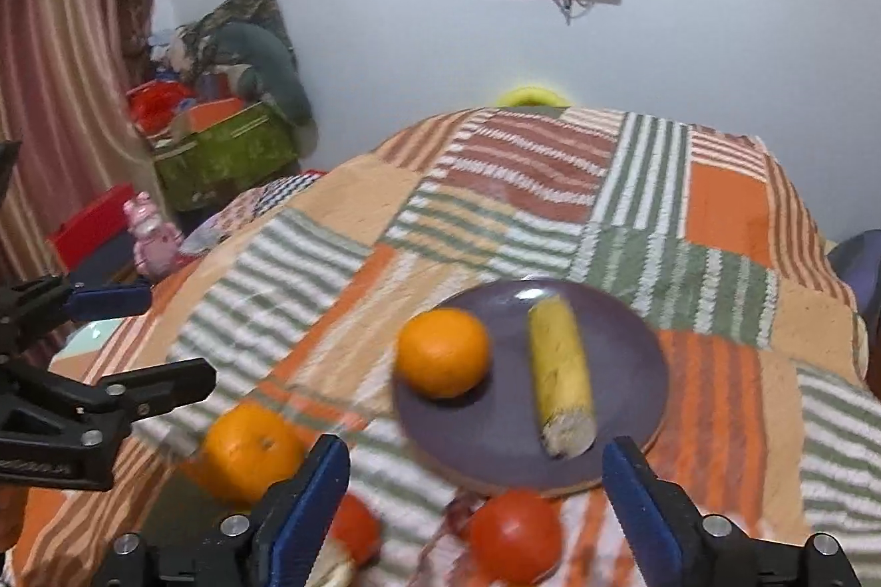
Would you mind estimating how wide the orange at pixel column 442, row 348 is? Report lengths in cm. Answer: 6.1 cm
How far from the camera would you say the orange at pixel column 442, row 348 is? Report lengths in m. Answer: 0.258 m
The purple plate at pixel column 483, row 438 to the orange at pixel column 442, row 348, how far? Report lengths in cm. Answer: 6.2 cm
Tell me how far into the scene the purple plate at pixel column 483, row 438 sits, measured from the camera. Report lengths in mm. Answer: 248 mm
